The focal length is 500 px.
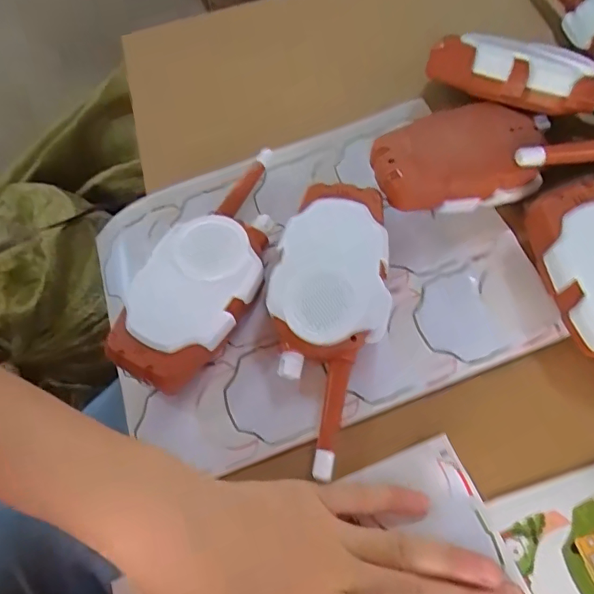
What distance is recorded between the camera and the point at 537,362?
28.4 cm

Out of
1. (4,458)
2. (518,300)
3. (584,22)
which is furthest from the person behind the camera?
(584,22)

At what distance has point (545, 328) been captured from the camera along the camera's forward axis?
291mm

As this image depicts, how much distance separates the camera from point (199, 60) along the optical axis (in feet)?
1.42

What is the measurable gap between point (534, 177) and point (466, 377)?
0.429 ft

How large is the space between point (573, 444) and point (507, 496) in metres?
0.04

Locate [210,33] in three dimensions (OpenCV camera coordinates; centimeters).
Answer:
(-7.1, -21.6, 41.2)

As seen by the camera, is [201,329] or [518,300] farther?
[518,300]

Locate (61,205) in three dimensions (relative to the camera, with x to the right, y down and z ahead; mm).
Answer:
(-226, -88, 483)

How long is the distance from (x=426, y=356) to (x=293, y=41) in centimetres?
33.0

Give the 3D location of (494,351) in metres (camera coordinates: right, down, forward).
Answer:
(0.113, 0.031, 0.288)

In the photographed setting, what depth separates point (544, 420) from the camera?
0.894 ft

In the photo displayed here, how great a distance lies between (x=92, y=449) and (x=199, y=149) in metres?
0.39

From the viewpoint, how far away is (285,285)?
28.3cm

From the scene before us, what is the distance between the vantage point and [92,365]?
1.359ft

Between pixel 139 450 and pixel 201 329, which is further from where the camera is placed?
pixel 201 329

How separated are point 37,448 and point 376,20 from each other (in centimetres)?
47.6

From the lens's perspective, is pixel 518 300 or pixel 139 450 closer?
pixel 139 450

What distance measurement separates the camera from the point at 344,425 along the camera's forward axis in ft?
0.92

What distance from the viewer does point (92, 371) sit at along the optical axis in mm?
417

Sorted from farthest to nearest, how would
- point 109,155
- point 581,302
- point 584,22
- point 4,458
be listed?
1. point 109,155
2. point 584,22
3. point 581,302
4. point 4,458

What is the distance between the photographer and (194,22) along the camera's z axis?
0.41 metres
